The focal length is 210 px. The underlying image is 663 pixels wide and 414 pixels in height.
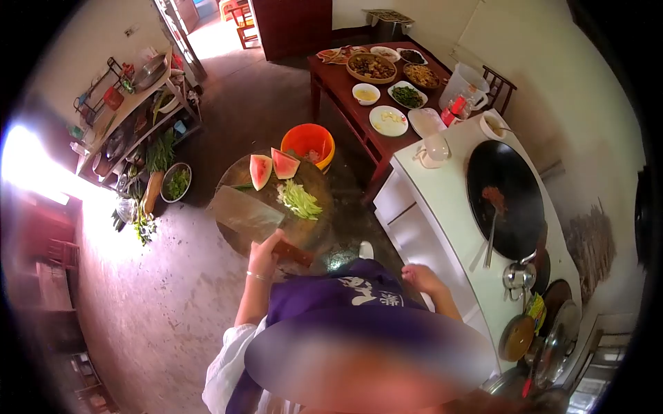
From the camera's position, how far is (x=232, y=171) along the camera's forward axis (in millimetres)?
688

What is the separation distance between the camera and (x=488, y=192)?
80.0 centimetres

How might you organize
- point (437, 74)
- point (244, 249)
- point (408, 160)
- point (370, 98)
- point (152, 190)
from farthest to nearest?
point (152, 190) → point (437, 74) → point (370, 98) → point (408, 160) → point (244, 249)

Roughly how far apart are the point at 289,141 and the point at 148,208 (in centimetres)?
149.3

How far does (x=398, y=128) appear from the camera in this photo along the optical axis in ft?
2.743

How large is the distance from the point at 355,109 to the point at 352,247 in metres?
0.903

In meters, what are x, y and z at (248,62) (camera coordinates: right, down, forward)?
(-0.924, -1.816, 1.833)

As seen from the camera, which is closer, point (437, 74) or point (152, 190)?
point (437, 74)

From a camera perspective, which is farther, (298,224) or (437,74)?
(437,74)

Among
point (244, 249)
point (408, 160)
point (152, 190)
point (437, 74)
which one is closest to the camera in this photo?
point (244, 249)

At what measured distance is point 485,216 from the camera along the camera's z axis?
2.619 ft

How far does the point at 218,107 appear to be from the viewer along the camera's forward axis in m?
1.560

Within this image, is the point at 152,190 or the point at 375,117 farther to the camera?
the point at 152,190

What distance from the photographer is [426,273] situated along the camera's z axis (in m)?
0.515

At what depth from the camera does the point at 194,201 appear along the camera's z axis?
59.07 inches

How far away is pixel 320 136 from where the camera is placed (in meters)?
1.155

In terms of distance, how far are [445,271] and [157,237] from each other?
6.948ft

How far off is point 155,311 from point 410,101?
8.119ft

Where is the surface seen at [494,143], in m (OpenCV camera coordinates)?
(0.765, -0.349, 0.709)

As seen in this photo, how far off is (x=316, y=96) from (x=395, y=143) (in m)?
0.689

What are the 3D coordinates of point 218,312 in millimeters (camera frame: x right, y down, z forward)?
(-829, 705, 1339)

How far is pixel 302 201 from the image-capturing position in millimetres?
634

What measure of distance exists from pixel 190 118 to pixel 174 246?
1.099m
